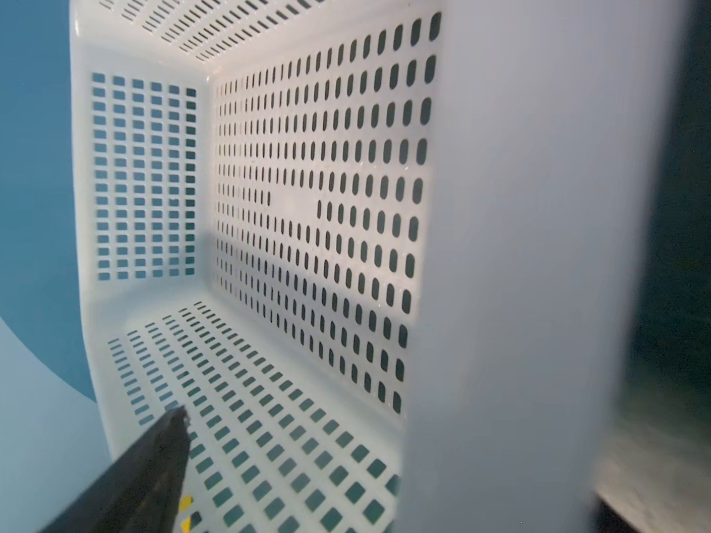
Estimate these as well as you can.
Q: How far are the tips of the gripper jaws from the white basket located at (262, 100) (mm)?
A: 207 mm from the fingertips.
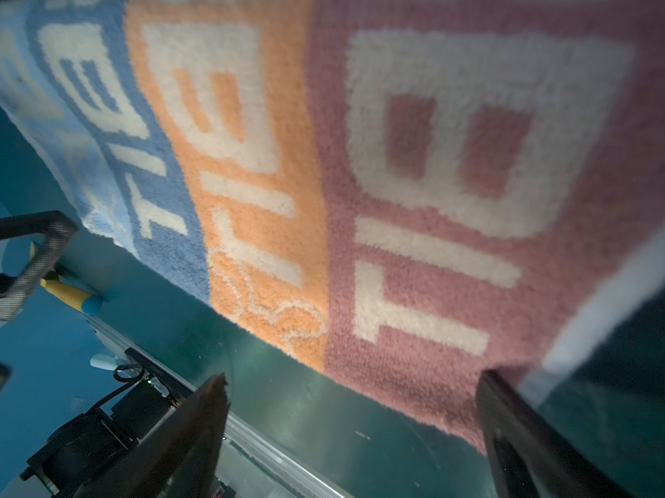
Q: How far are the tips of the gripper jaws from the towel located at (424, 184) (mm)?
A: 70 mm from the fingertips.
